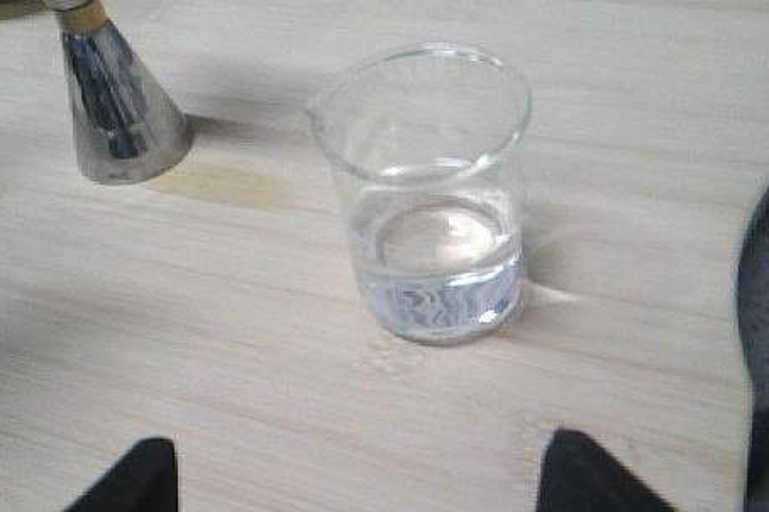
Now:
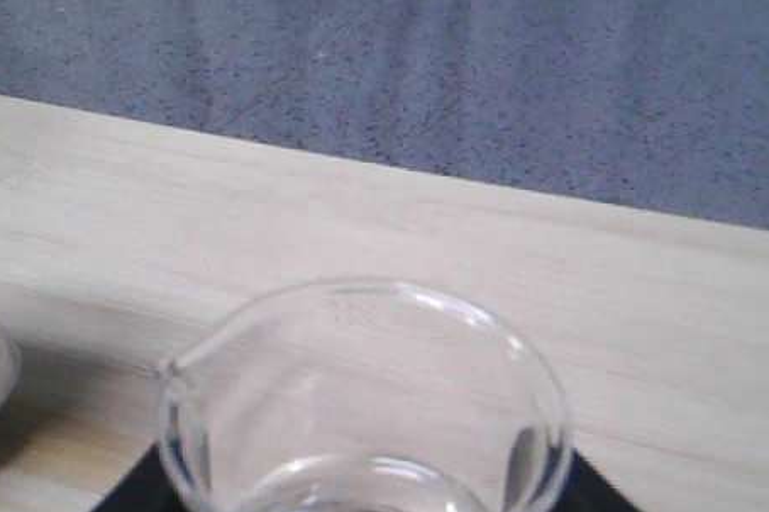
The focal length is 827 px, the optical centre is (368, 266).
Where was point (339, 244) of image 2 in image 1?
[404, 37]
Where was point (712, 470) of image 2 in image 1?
[667, 159]
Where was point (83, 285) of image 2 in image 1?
[224, 86]
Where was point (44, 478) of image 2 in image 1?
[230, 204]
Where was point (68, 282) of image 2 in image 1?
[213, 85]
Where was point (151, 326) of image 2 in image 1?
[277, 108]
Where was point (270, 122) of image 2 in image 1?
out of view
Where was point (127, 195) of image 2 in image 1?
[240, 17]
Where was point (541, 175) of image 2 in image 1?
out of view
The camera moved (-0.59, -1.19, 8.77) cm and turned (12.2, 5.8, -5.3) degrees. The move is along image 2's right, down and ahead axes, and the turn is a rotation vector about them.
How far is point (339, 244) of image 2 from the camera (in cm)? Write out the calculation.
In image 1: (404, 37)
Lens distortion: small
Without the rotation = (404, 37) rotated by (-12.2, -5.8, 5.3) degrees = (333, 219)
Shift in y = 219 − 244 = -25 px
Pixels from centre = 219 − 266 = -47 px
Depth = (focal length × move down − pixels from centre × move ahead) / shift = (827 × (-1.19) − (-47) × 8.77) / (-25) = (-984.13 − (-412.19)) / (-25) = -571.94 / (-25) = 22.9 cm
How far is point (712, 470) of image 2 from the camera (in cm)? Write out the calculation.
In image 1: (667, 159)
Lens distortion: small
Without the rotation = (667, 159) rotated by (-12.2, -5.8, 5.3) degrees = (575, 360)
Shift in x = 575 − 712 = -137 px
Pixels from centre = 575 − 368 = 207 px
Depth = (focal length × move right − pixels from centre × move ahead) / shift = (827 × (-0.59) − 207 × 8.77) / (-137) = (-487.93 − 1815.39) / (-137) = -2303.32 / (-137) = 16.8 cm
